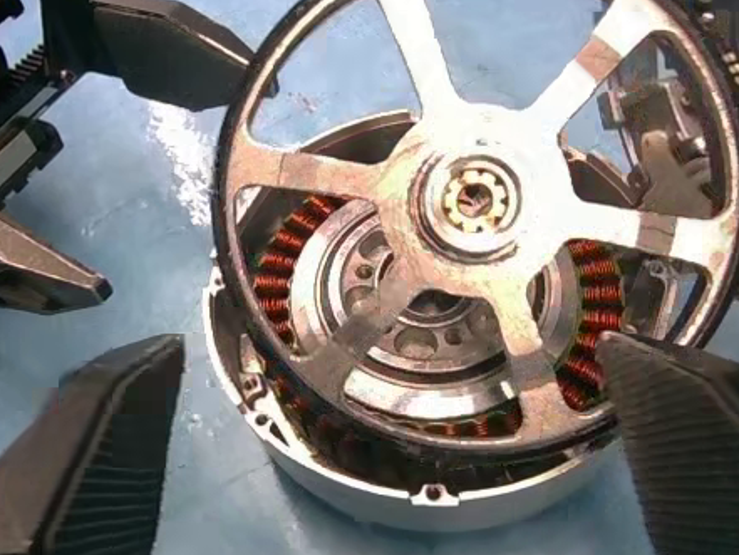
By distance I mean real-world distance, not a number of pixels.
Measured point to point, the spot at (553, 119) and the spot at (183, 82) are 9.6 centimeters apart.
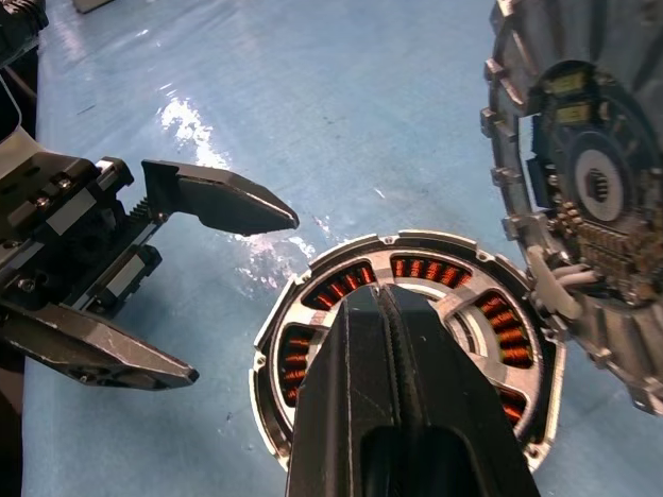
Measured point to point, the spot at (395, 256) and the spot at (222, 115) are 21.9 centimeters apart.
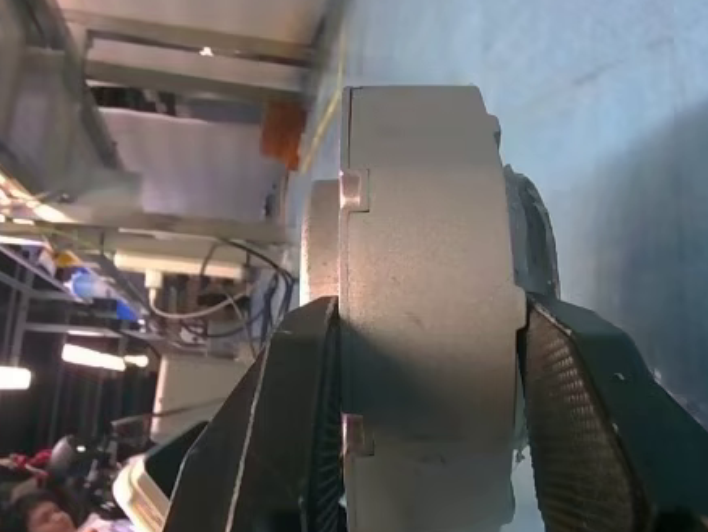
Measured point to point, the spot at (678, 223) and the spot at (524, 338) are 8.4 centimeters apart.
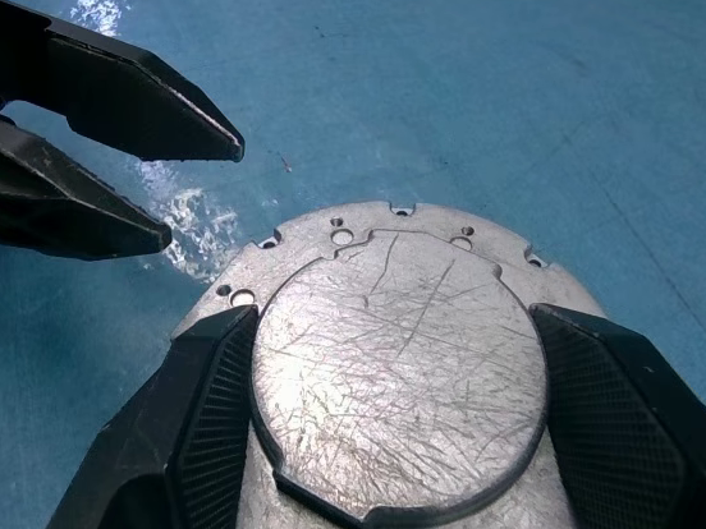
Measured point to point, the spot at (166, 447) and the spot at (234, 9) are 23.9 centimeters apart.
